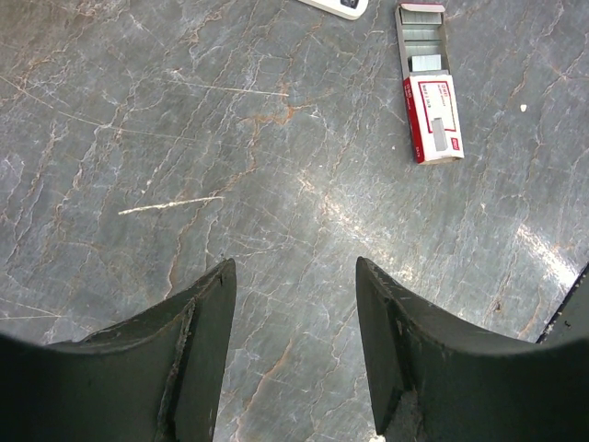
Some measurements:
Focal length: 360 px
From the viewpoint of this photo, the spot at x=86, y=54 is 233 mm away.
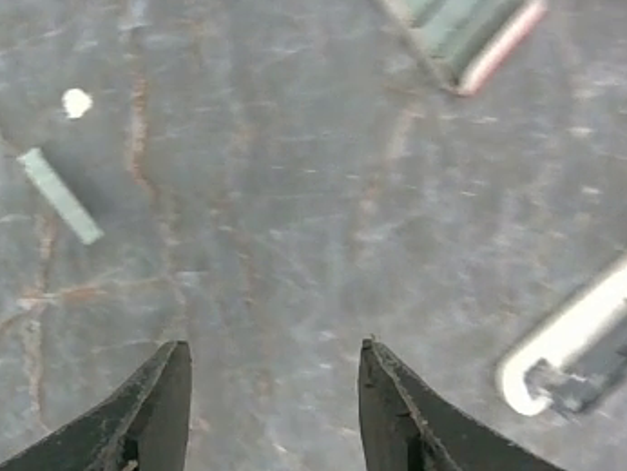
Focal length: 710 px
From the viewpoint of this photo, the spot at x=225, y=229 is 214 mm away.
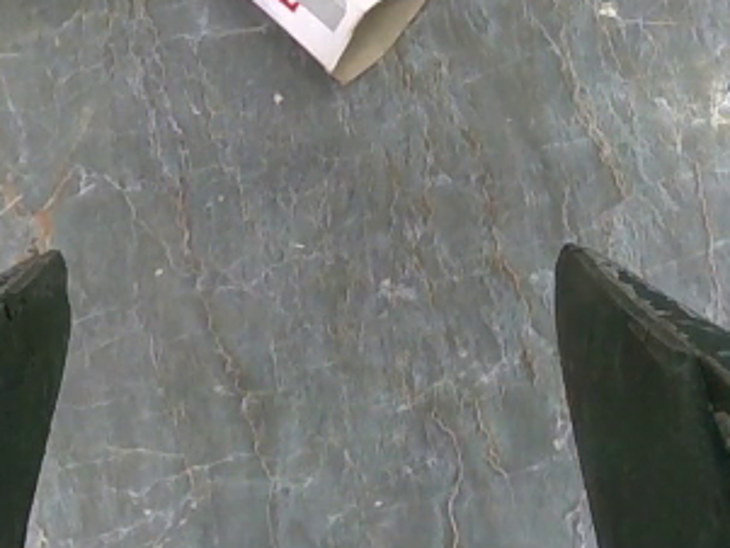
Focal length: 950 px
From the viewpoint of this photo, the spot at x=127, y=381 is 286 mm away.
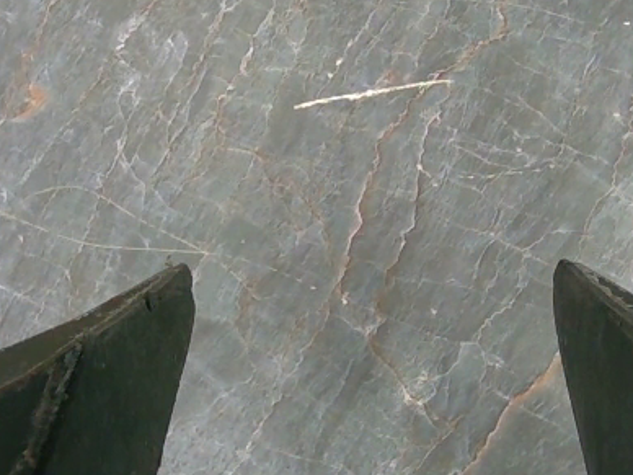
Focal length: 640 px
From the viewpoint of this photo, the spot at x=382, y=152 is 270 mm away.
